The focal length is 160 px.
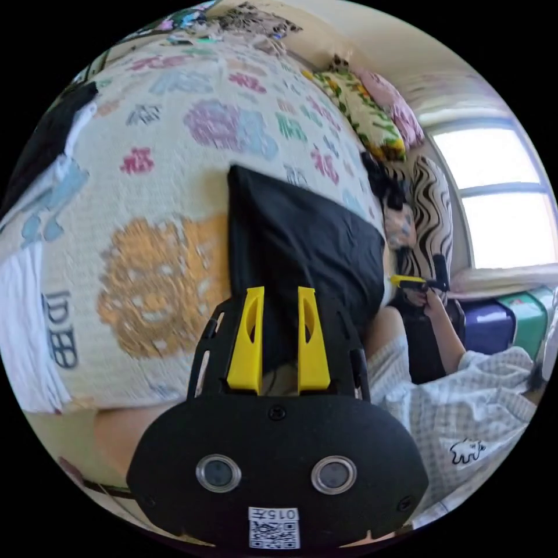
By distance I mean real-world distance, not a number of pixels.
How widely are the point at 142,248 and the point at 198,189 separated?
12.3cm

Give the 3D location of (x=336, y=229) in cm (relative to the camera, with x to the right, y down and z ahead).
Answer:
(13.6, -13.9, 37.9)

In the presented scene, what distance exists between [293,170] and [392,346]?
2.213 feet

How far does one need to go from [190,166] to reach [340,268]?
1.248ft

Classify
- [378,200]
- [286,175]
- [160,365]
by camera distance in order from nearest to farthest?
[160,365] < [286,175] < [378,200]

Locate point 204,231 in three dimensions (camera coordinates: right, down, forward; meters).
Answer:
(-0.112, -0.079, 0.214)

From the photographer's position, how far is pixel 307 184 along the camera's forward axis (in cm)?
35.3

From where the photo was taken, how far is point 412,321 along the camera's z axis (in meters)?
0.77

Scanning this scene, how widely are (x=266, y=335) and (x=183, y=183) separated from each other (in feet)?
0.90

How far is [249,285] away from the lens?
242mm

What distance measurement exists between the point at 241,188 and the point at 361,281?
390mm

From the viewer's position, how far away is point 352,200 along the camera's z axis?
49.9cm

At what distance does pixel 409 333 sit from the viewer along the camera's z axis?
2.522 ft

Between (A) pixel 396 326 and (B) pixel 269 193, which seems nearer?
(B) pixel 269 193

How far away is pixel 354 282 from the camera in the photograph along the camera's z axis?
43.1 centimetres

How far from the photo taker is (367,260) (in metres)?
0.49

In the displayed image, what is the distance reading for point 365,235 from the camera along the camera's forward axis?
487mm

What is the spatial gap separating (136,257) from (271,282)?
0.669ft

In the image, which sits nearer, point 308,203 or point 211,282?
point 211,282

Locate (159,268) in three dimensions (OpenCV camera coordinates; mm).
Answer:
(-157, -22, 174)

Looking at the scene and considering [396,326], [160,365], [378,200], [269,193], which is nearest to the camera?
[160,365]

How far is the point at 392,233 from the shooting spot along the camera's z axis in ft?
2.43

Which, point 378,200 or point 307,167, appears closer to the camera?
point 307,167
